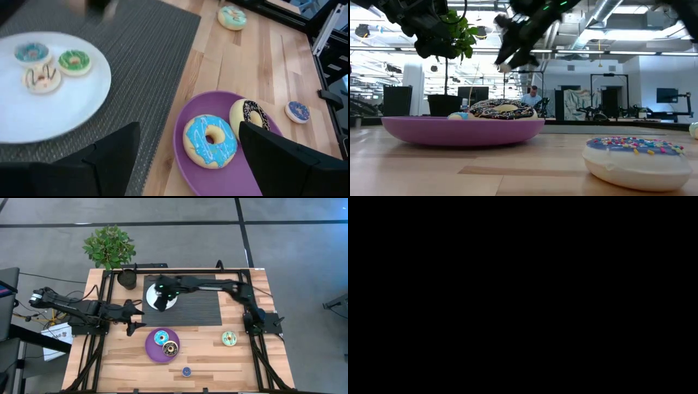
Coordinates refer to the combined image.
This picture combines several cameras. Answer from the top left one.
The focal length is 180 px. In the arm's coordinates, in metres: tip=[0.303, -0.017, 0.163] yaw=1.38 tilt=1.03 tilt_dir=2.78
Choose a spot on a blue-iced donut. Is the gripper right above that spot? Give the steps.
Blue-iced donut: pixel (209, 141)
Spot straight below the gripper: (150, 187)
Offset right in the picture ≈ 0.082 m
Offset up in the picture ≈ 0.065 m
Picture right, in the arm's axes = (cos(yaw), sin(yaw)) = (cos(1.38), sin(1.38)) = (0.190, 0.982)
Picture up, in the arm's axes = (-sin(yaw), cos(yaw)) = (-0.982, 0.190)
Move = offset right × picture right + offset up × picture up = 0.082 × (0.190, 0.982) + 0.065 × (-0.982, 0.190) = (-0.048, 0.093) m
Goal = tip + move = (0.303, -0.017) + (-0.048, 0.093) = (0.255, 0.076) m
Distance to move = √((-0.048)² + 0.093²) = 0.105 m
Lined up (within 0.02 m)? 0.105 ≥ 0.02, so no
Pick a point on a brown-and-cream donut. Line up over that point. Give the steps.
Brown-and-cream donut: pixel (251, 115)
Spot straight below the gripper: (150, 187)
Offset right in the picture ≈ 0.145 m
Offset up in the picture ≈ 0.101 m
Picture right, in the arm's axes = (cos(yaw), sin(yaw)) = (cos(1.38), sin(1.38)) = (0.190, 0.982)
Picture up, in the arm's axes = (-sin(yaw), cos(yaw)) = (-0.982, 0.190)
Move = offset right × picture right + offset up × picture up = 0.145 × (0.190, 0.982) + 0.101 × (-0.982, 0.190) = (-0.072, 0.162) m
Goal = tip + move = (0.303, -0.017) + (-0.072, 0.162) = (0.231, 0.145) m
Distance to move = √((-0.072)² + 0.162²) = 0.177 m
Lined up before moving (within 0.02 m)? 0.177 ≥ 0.02, so no
